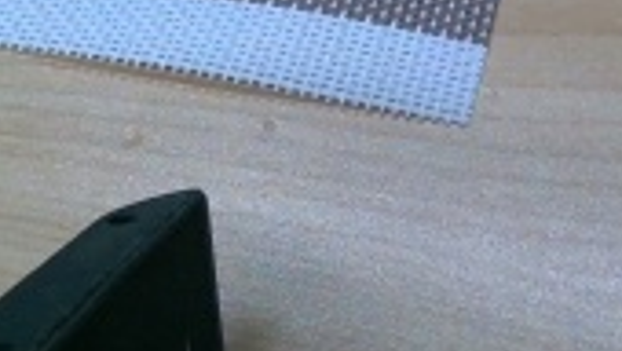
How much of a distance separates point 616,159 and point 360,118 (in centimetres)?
3.8

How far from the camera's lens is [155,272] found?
0.077 meters

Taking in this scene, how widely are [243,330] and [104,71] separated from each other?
0.049 meters

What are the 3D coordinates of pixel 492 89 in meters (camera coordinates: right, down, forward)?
(0.027, -0.013, 0.117)

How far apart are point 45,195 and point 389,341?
54 millimetres

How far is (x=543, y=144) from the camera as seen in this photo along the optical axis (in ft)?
0.365

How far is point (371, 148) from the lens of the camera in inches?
4.58

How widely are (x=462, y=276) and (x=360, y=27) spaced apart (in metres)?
0.045

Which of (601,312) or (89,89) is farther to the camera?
(89,89)

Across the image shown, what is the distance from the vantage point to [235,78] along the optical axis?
12.6 cm

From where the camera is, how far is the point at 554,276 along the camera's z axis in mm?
102

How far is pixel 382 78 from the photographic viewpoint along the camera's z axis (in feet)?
0.398

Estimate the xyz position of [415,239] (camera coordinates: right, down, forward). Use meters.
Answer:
(0.014, 0.009, 0.108)

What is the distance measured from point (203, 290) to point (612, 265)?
5.3 cm

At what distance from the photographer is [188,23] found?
13.3 cm

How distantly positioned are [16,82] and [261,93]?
0.038 metres

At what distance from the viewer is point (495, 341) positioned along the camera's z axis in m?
0.099

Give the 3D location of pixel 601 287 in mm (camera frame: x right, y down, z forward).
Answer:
(38, 15, 100)

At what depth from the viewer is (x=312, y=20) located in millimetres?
129

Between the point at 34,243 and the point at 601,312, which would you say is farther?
the point at 34,243
